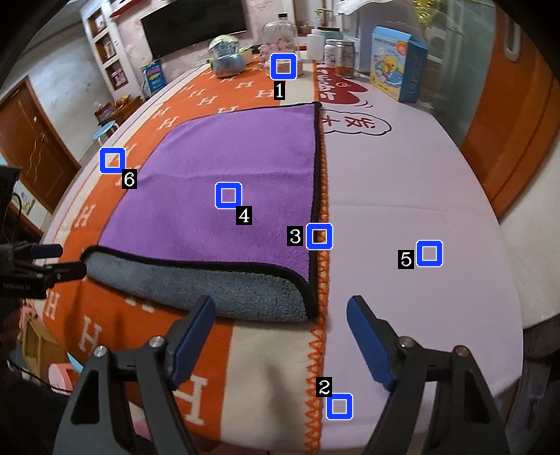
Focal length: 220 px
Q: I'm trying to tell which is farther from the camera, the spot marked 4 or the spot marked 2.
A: the spot marked 4
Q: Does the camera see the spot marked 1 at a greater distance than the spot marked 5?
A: yes
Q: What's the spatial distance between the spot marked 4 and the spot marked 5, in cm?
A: approximately 22.4 centimetres
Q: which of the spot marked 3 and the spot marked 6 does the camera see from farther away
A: the spot marked 6
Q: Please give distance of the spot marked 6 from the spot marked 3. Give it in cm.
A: approximately 48.2 centimetres
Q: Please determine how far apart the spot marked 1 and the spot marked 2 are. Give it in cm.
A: approximately 64.8 centimetres
